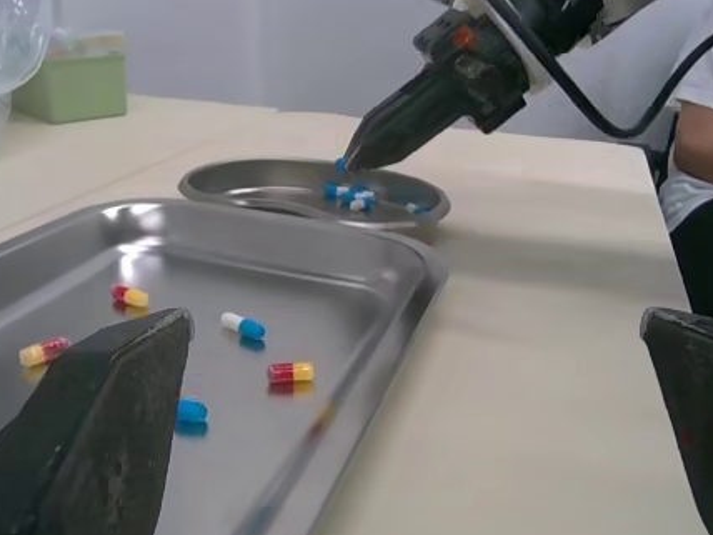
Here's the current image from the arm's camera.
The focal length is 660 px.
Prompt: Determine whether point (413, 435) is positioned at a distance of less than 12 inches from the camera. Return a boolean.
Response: True

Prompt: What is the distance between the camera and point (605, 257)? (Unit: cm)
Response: 38.0 centimeters.

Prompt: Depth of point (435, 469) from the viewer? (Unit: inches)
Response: 8.4 inches.

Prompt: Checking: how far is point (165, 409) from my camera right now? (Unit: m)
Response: 0.089 meters.

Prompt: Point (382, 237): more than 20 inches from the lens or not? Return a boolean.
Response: False

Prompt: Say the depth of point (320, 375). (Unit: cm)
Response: 26.4 centimeters.

